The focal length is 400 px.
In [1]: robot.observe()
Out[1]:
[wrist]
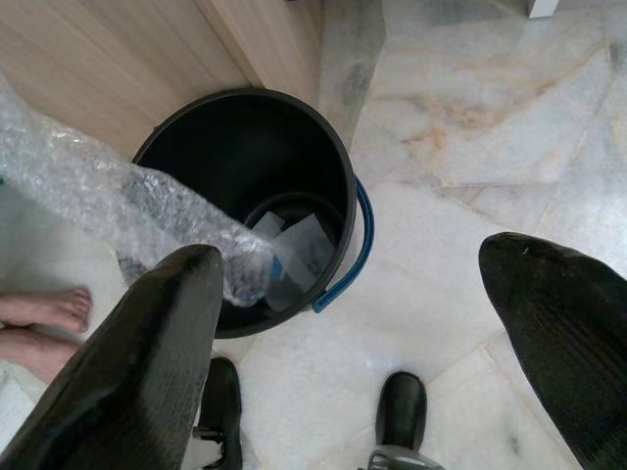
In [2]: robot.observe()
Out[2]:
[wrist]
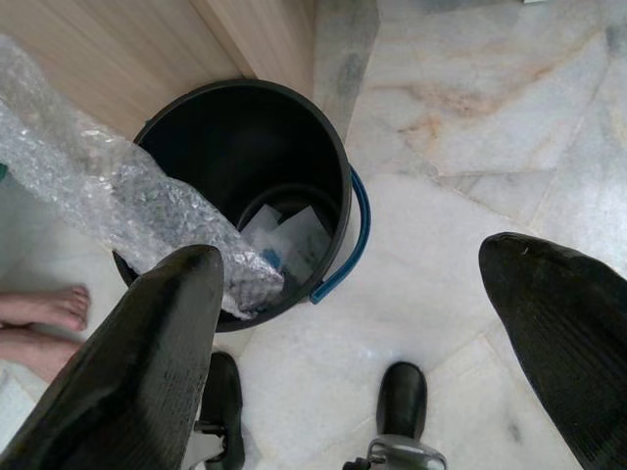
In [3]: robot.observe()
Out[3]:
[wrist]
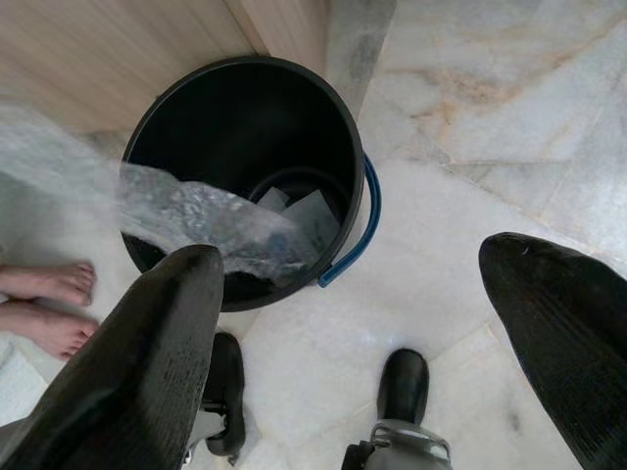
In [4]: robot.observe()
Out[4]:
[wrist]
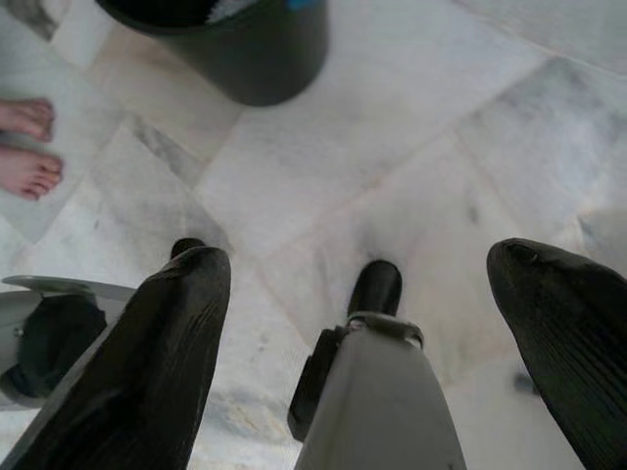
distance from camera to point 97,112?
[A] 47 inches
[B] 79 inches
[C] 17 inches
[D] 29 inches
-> D
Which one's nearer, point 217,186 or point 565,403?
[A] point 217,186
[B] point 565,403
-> B
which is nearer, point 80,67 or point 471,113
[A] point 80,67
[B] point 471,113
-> B
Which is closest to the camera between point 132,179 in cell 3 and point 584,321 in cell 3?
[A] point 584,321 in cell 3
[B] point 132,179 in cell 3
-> A
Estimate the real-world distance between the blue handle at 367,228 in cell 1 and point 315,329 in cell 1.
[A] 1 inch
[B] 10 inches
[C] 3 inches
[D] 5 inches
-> B
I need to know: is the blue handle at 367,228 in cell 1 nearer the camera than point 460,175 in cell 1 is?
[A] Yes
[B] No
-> A
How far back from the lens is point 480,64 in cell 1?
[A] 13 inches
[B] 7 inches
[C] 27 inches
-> C
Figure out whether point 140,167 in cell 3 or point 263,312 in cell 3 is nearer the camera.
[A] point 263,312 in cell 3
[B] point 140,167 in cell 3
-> B
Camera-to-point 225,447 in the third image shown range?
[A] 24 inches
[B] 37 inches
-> A
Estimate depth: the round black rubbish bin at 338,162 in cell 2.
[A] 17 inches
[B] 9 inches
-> A
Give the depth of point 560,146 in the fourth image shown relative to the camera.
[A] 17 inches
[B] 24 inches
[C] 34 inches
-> B
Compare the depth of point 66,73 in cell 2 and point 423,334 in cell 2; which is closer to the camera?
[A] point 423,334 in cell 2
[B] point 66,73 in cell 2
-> B
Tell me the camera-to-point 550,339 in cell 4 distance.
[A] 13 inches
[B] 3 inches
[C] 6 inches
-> B
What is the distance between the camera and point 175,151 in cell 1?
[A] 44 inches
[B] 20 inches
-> B
